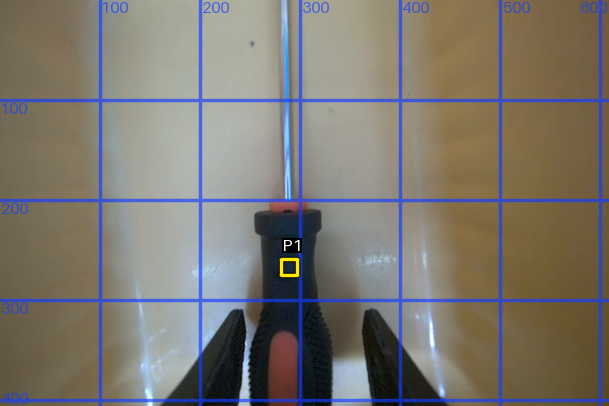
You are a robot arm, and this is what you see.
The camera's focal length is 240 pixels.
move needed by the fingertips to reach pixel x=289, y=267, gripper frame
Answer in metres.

Left: 0.006m, up: 0.028m, back: 0.000m.

